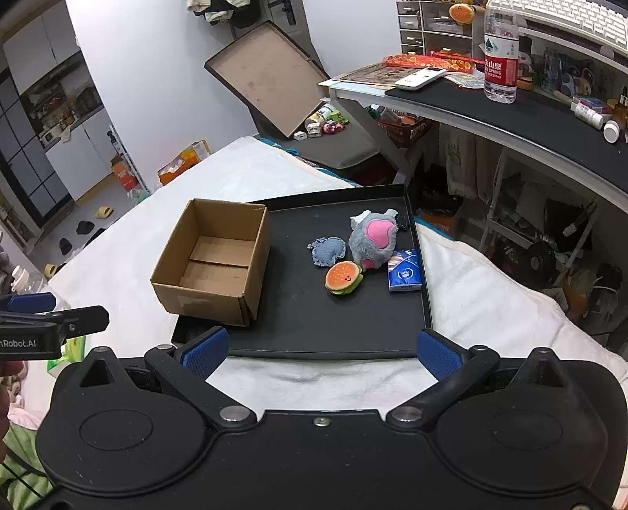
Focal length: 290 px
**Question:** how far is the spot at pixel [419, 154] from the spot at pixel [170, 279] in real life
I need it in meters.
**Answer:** Close to 0.839 meters.

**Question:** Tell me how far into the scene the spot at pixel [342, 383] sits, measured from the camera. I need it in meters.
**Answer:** Estimated at 0.378 meters.

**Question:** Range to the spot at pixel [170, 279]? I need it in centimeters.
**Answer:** It's 45.3 centimeters away.

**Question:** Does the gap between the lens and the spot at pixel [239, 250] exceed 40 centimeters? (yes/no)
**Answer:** Yes

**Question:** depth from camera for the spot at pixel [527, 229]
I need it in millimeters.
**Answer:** That's 695 millimeters.

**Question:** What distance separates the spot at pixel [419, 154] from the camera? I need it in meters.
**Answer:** I'd say 0.906 meters.

